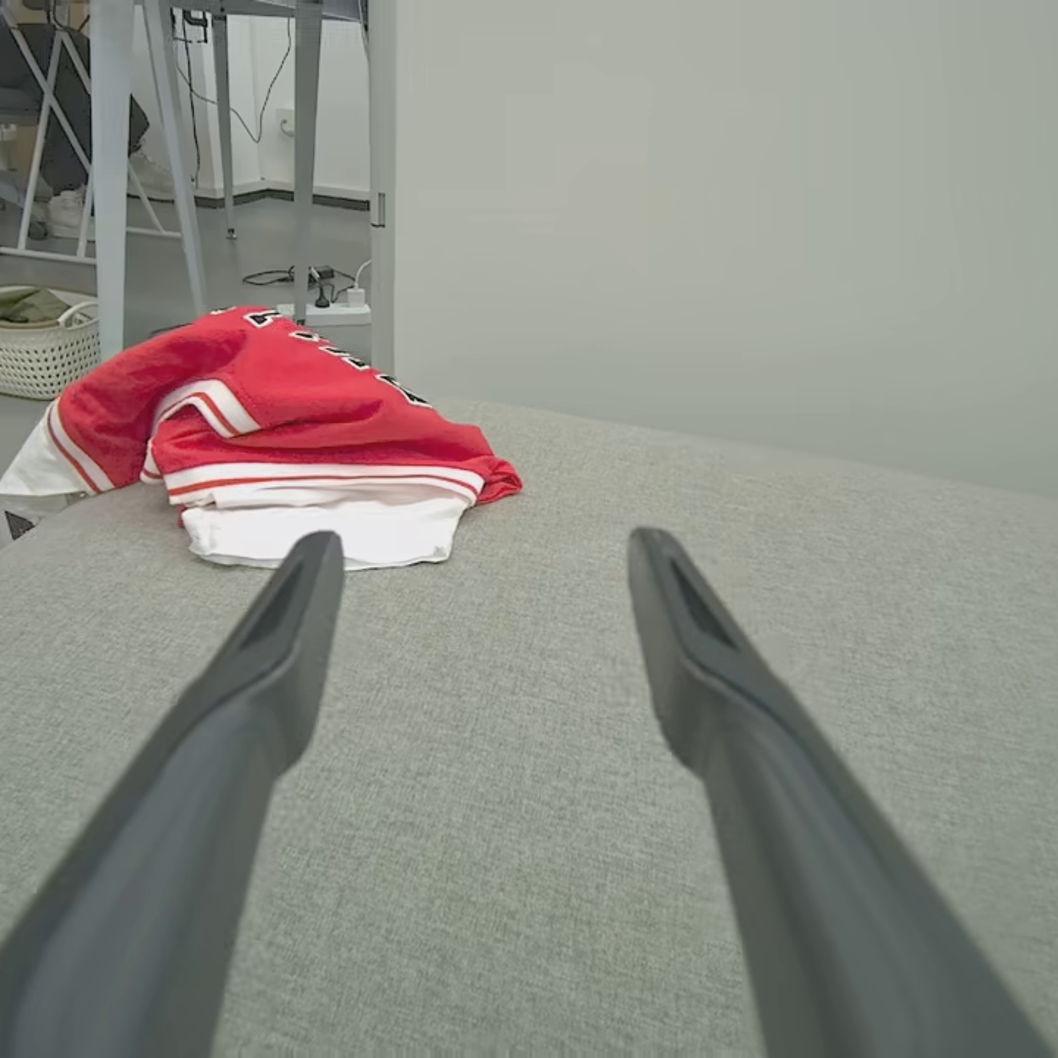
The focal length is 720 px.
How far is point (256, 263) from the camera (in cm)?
223.7
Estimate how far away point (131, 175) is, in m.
2.295
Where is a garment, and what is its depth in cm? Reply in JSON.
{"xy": [284, 419], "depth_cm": 35.8}
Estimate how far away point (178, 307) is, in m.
1.823
